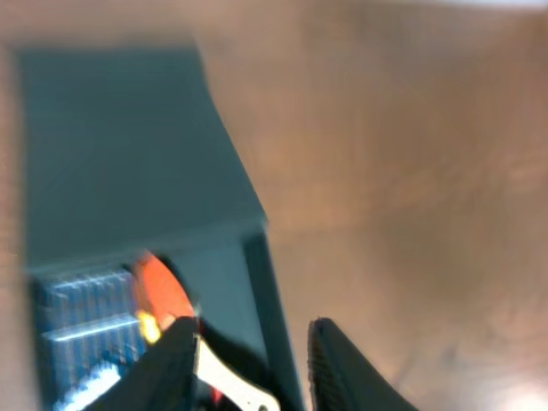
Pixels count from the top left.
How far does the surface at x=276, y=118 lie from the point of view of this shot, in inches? 17.6
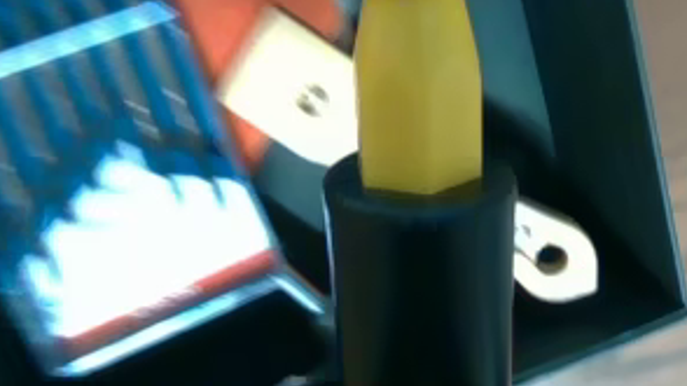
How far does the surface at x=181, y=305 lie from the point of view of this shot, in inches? 9.3
